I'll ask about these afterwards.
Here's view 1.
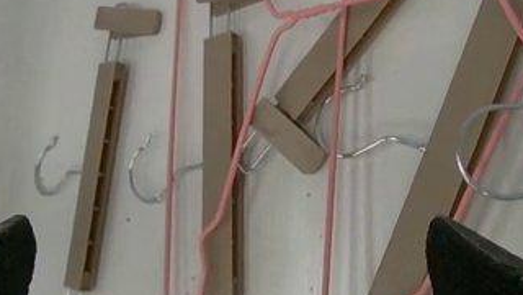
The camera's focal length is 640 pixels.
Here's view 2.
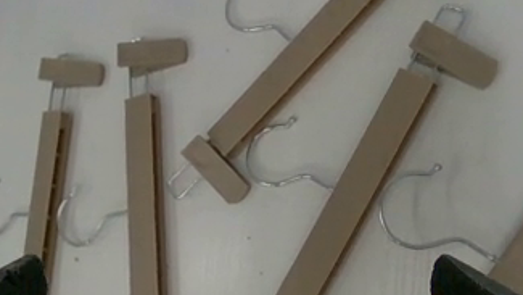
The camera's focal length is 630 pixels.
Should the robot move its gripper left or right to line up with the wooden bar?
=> right
